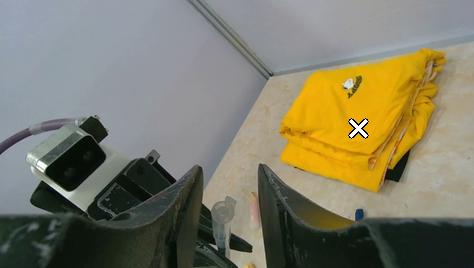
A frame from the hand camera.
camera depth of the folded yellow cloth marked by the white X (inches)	18.9
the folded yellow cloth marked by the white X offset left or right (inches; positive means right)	+9.7
